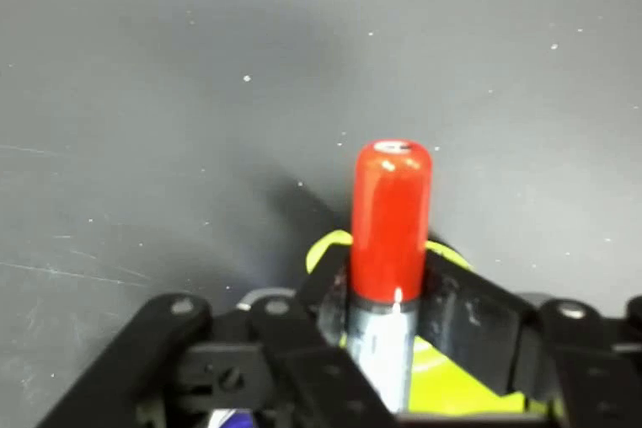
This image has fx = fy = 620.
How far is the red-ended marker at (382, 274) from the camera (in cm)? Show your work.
True size ~ 1.7 cm
Opposite edges: (349, 272), (421, 277)
Size in pixels = sqrt((421 - 349)**2 + (277 - 272)**2) = 72 px
Distance = focal length * true size / size in pixels = 620 * 1.7 / 72 = 14.6 cm
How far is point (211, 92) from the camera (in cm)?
30.3
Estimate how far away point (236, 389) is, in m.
0.105
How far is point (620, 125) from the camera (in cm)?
30.5
